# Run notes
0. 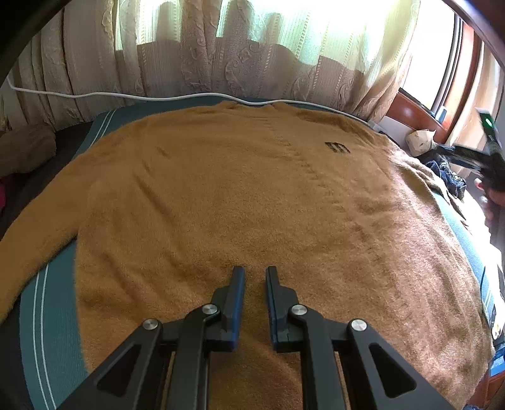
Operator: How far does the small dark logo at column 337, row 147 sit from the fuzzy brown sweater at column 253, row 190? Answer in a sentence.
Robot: Between the fuzzy brown sweater at column 253, row 190 and the small dark logo at column 337, row 147, the distance is 7.4 inches.
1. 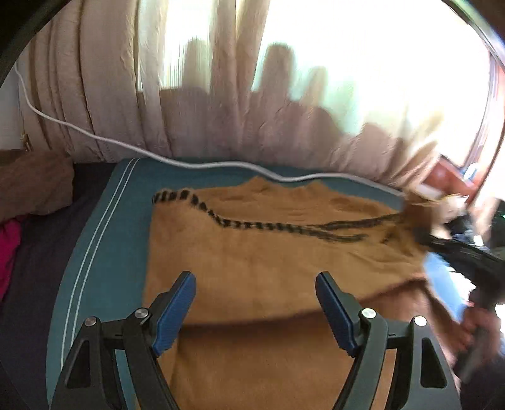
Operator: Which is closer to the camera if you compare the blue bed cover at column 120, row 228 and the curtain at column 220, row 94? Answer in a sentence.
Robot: In the comparison between the blue bed cover at column 120, row 228 and the curtain at column 220, row 94, the closer to the camera is the blue bed cover.
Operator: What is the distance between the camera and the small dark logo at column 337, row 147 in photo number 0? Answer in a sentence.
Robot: Along the camera's viewing axis, the small dark logo at column 337, row 147 in photo number 0 is 10.8 inches out.
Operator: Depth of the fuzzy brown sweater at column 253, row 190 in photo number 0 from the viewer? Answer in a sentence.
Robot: From where the picture was taken, the fuzzy brown sweater at column 253, row 190 in photo number 0 is about 7.0 inches away.
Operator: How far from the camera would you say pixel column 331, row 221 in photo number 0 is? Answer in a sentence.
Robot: From the lens, pixel column 331, row 221 in photo number 0 is about 6.6 inches away.
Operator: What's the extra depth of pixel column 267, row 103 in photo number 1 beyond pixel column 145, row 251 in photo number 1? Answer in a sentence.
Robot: From the camera, pixel column 267, row 103 in photo number 1 is more distant than pixel column 145, row 251 in photo number 1 by 3.9 inches.
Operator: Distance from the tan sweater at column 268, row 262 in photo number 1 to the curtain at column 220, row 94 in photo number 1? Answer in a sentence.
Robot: The distance of the curtain at column 220, row 94 in photo number 1 from the tan sweater at column 268, row 262 in photo number 1 is about 10.9 inches.
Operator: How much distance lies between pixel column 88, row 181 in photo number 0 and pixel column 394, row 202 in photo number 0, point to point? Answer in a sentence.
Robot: As the crow flies, pixel column 88, row 181 in photo number 0 to pixel column 394, row 202 in photo number 0 is 14.6 inches.
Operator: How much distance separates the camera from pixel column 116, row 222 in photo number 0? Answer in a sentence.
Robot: The distance from the camera to pixel column 116, row 222 in photo number 0 comes out to 4.9 inches.
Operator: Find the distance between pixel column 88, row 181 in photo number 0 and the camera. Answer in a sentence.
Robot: Relative to the camera, pixel column 88, row 181 in photo number 0 sits at a depth of 6.1 inches.
